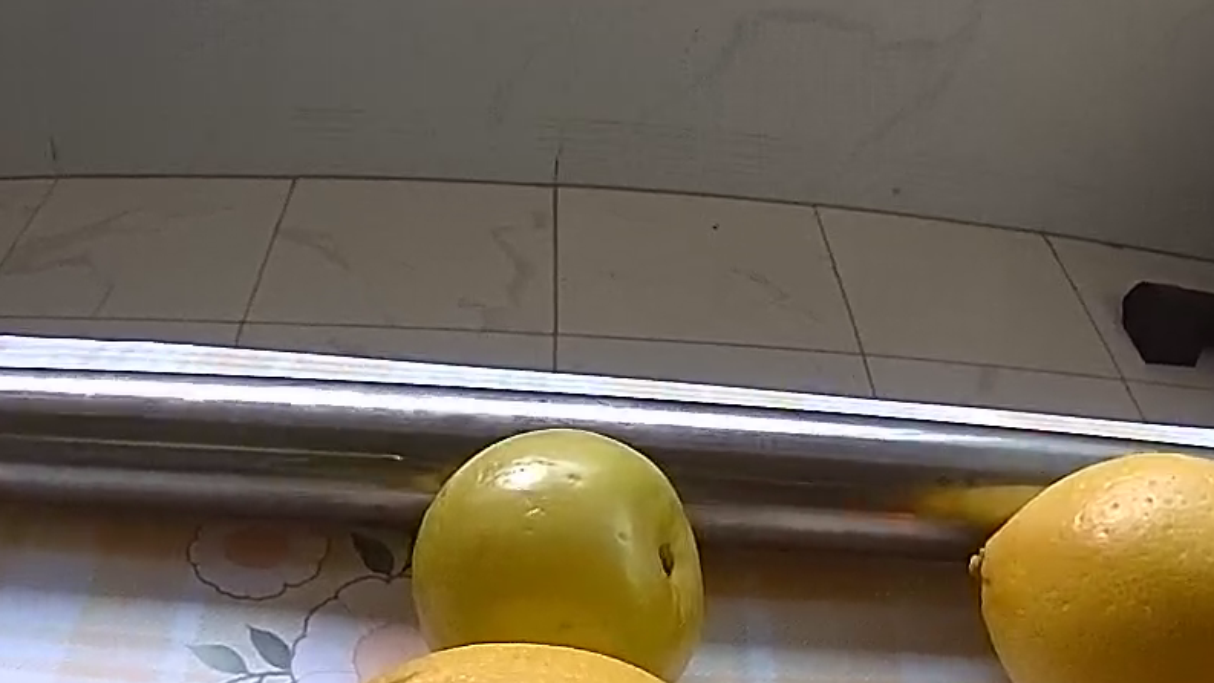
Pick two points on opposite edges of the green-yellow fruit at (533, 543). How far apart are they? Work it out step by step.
Actual size ≈ 4.4 cm
Opposite edges: (420, 528), (699, 567)
Size in the image = √((699 − 420)² + (567 − 528)²) = 282 px
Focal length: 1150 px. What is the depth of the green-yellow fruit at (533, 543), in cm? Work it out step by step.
Depth = focal length × actual size / size in the image = 1150 × 4.4 / 282 = 17.9 cm
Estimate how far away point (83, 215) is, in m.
1.188
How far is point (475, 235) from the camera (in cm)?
118.8
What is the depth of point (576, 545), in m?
0.169
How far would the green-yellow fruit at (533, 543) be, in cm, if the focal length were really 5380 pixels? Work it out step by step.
Depth = focal length × actual size / size in the image = 5380 × 4.4 / 282 = 83.9 cm
